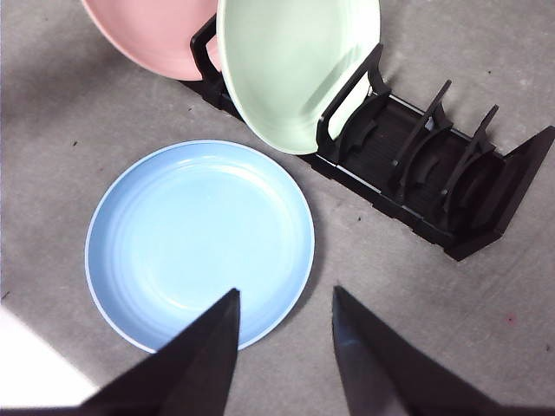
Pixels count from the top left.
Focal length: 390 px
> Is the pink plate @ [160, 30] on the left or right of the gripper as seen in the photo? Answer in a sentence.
To center on the pink plate @ [160, 30], the arm must translate left.
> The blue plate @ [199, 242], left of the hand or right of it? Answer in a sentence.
To center on the blue plate @ [199, 242], the arm must translate left.
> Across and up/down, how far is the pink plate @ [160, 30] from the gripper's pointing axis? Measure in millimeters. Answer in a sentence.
To line the gripper up with the pink plate @ [160, 30] in its own frame, it should move 124 millimeters to the left and 94 millimeters up.
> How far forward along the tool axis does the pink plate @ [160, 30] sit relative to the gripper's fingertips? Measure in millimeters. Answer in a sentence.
The forward offset of the pink plate @ [160, 30] from the gripper's fingertips along the tool axis is 329 millimeters.
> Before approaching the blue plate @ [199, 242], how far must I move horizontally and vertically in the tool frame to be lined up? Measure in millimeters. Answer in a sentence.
Aligning the claw with the blue plate @ [199, 242] in the gripper's frame takes 81 millimeters to the left and 94 millimeters down.
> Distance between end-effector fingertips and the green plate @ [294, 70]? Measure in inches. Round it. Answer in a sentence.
Distance from the claw tips to the green plate @ [294, 70] is estimated at 12 inches.
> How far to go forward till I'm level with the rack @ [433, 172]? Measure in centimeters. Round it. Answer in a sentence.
For the fingertips to be even with the rack @ [433, 172], the arm must advance 28 centimeters.
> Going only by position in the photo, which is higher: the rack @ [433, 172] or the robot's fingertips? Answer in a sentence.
The rack @ [433, 172] is higher in the photo.
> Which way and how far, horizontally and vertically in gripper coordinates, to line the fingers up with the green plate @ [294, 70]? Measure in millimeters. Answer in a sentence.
In the end effector's frame, pointing the fingers straight at the green plate @ [294, 70] calls for a shift of 9 millimeters to the right and 58 millimeters up.
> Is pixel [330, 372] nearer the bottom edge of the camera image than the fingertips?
Yes.
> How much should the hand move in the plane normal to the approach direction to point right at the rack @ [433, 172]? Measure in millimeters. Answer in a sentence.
The alignment correction needed for the rack @ [433, 172] in the gripper's own frame is 150 millimeters to the right and 40 millimeters down.
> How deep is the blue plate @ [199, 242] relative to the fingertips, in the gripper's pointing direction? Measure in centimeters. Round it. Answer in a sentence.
Along the tool axis, the blue plate @ [199, 242] sits beyond the tool tip by 23 centimeters.
